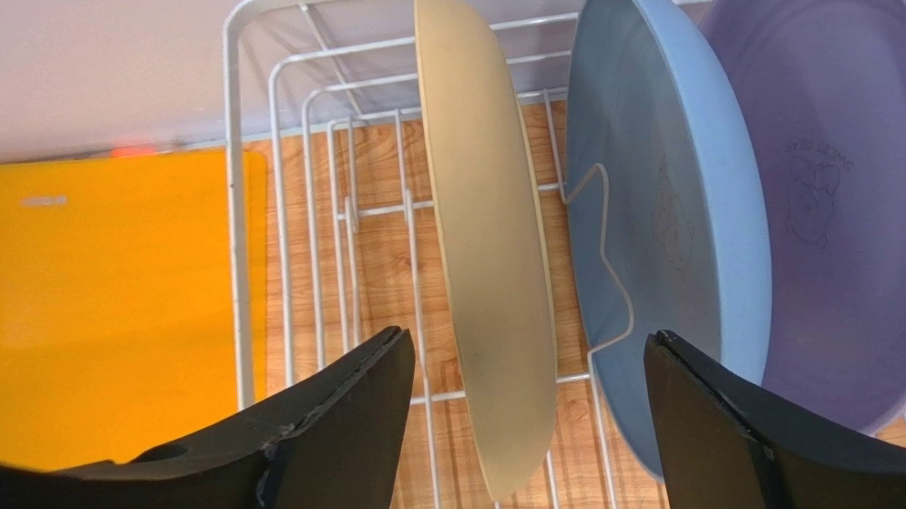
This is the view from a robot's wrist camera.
Question: If I wanted my jaws lined up with the orange folder seen at (x=88, y=300), how far would I slide sideways, in millimeters?
Answer: left: 252

Question: How far forward of the tool tip is the orange folder seen at (x=88, y=300), along the tool axis, in millimeters? Digits only.
Answer: 117

